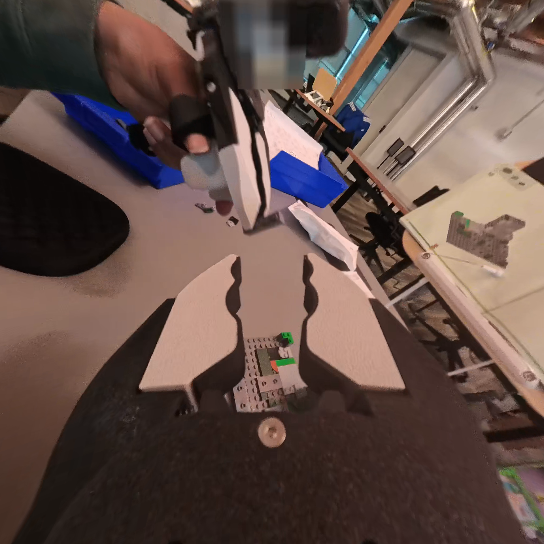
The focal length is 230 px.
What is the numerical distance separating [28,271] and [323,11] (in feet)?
1.009

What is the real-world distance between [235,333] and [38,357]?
19.9 centimetres

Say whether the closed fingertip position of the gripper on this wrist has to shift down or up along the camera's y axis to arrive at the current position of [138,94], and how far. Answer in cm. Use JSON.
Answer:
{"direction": "up", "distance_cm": 13.8}

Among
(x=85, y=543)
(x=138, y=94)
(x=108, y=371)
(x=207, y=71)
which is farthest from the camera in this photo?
(x=138, y=94)

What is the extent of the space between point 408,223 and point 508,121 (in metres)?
5.185

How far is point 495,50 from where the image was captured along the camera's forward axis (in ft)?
12.124

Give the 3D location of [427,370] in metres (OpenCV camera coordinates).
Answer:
(0.045, 0.028, 0.066)

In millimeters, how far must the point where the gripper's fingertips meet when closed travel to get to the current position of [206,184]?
83

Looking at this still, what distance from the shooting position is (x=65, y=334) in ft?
0.633

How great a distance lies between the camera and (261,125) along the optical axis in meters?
0.212

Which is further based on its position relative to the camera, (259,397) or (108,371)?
(259,397)

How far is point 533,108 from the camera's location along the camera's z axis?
335.1cm

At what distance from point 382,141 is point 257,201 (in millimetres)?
5731

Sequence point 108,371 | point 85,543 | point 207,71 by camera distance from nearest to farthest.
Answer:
point 85,543, point 108,371, point 207,71

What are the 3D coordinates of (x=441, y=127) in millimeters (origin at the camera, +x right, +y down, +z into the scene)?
(3138, -2678, 4217)

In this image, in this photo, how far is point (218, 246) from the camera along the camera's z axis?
1.207ft

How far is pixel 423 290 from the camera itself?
262.2 centimetres

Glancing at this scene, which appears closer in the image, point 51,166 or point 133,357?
point 133,357

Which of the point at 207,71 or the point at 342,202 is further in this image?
the point at 342,202

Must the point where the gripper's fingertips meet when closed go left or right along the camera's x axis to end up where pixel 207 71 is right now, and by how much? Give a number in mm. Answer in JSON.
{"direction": "left", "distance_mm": 41}

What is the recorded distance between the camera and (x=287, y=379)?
0.921 ft

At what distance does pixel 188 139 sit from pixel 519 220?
461mm

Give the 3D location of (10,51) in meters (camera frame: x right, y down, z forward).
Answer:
(-0.198, -0.167, 0.173)

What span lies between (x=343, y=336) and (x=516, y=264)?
1.339 feet

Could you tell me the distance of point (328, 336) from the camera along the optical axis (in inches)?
3.02

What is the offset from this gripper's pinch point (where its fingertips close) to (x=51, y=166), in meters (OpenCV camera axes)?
(-0.255, -0.113, 0.119)

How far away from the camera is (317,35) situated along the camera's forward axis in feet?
0.540
